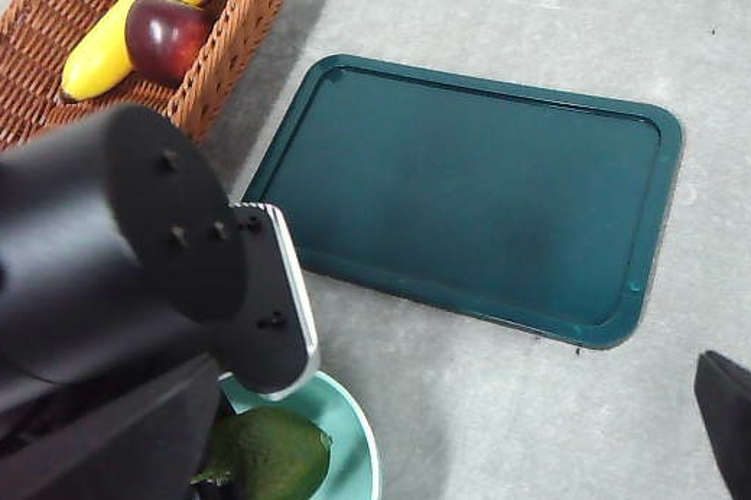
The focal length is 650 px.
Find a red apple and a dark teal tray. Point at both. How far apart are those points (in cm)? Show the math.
Red apple: at (166, 31), depth ≈ 43.8 cm
Dark teal tray: at (497, 201), depth ≈ 41.1 cm
Gap in the image plane ≈ 24.8 cm
Depth gap = 43.8 - 41.1 = 2.7 cm
Straight-line distance = sqrt(gap in the image plane^2 + depth gap^2) = sqrt(24.8^2 + 2.7^2) = 24.9 cm
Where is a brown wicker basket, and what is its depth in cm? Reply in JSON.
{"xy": [61, 2], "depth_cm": 50.7}
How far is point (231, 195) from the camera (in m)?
0.452
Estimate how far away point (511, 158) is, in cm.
42.3
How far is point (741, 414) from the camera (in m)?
0.104
